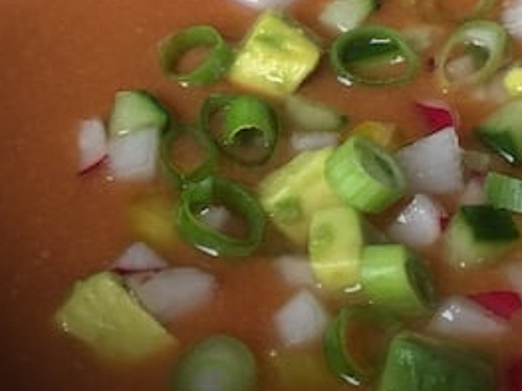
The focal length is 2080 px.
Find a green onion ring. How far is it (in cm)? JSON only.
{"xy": [374, 58], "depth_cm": 32.6}
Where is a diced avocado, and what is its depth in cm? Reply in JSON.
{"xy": [112, 320], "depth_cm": 28.4}
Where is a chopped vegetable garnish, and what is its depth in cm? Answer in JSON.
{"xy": [215, 376], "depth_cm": 27.7}
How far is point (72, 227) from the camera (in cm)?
29.9
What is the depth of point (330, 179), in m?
0.294
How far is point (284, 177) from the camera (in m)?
0.299
